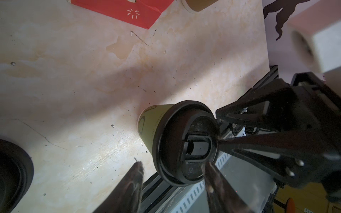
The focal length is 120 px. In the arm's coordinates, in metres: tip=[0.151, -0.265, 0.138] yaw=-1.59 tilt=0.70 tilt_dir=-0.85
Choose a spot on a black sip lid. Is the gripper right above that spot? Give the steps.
Black sip lid: at (184, 145)
Where the gripper would land: (159, 159)
Gap right in the picture ≈ 0.016 m
Gap up in the picture ≈ 0.014 m
Picture right, in the arm's axes = (cos(yaw), sin(yaw)) = (cos(-1.59), sin(-1.59)) = (-0.019, -1.000)
Picture up, in the arm's axes = (-sin(yaw), cos(yaw)) = (1.000, -0.019)
Move = gap right * picture right + gap up * picture up = 0.016 * (-0.019, -1.000) + 0.014 * (1.000, -0.019) = (0.014, -0.016) m
Goal = tip + move = (0.151, -0.265) + (0.014, -0.016) = (0.165, -0.281) m
Distance to move = sqrt(0.014^2 + (-0.016)^2) = 0.021 m
Lined up (within 0.02 m)? 0.021 >= 0.02, so no
